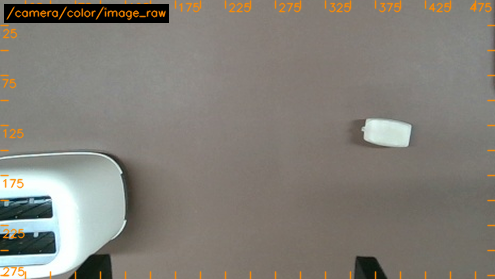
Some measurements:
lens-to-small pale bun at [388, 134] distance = 575 mm
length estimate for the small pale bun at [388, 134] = 70 mm
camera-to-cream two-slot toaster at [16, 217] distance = 506 mm
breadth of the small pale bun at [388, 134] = 37 mm
